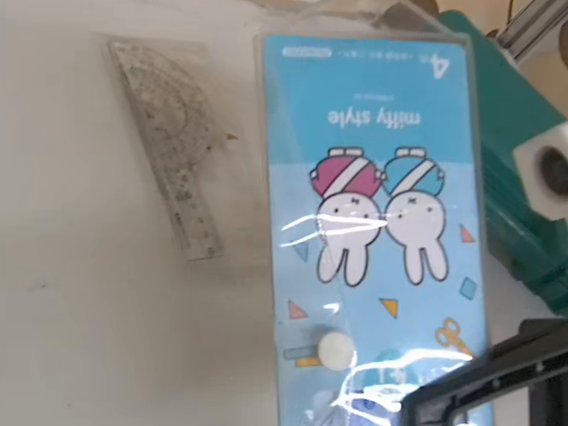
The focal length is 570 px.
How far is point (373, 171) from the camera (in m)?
0.21
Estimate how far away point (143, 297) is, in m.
0.32
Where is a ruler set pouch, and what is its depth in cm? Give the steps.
Pixel: (369, 83)
Endpoints: (277, 354), (486, 342)
Size in pixels = √((486 − 277)² + (354 − 342)²) = 209 px
True size ≈ 7.9 cm
Distance from the camera = focal length × true size ÷ size in pixels = 570 × 7.9 ÷ 209 = 21.5 cm
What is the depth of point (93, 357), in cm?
29.0
